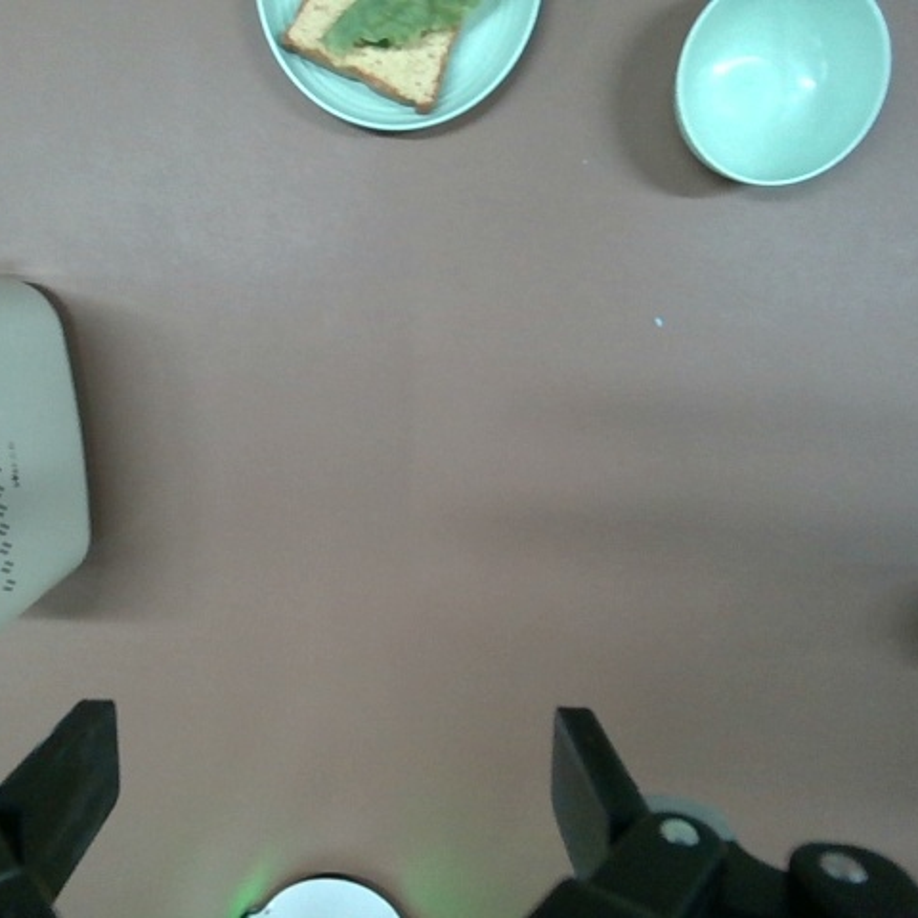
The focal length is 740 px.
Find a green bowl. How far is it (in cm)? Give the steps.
Position in the image: (783, 81)
Endpoints: (676, 92), (886, 92)
Span in pixels = 886 − 676 = 210 px
Physical span ≈ 13.3 cm
Distance from the camera = focal length × physical span ÷ span in pixels = 740 × 13.3 ÷ 210 = 46.9 cm
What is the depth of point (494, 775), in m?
0.674
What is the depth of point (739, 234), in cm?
55.6
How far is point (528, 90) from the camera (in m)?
0.540
